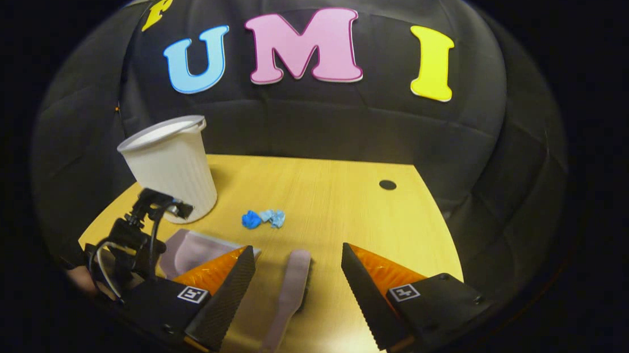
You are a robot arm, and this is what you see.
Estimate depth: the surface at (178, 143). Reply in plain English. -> The depth of the surface at (178, 143) is 259 millimetres.
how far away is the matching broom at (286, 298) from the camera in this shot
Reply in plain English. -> From the lens, the matching broom at (286, 298) is about 200 millimetres away.
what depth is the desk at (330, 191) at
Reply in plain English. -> Looking through the camera, the desk at (330, 191) is about 472 millimetres away.
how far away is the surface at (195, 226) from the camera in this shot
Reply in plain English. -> The surface at (195, 226) lies at roughly 338 millimetres from the camera.
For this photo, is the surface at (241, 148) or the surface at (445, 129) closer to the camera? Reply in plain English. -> In this photo, of the surface at (241, 148) and the surface at (445, 129), the one closer to the camera is the surface at (445, 129).
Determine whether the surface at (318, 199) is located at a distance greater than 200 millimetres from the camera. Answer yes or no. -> Yes.
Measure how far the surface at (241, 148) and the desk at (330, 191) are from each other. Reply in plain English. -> A string stretched from the surface at (241, 148) to the desk at (330, 191) would measure 378 millimetres.
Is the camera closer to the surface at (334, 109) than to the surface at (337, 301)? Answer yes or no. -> No.
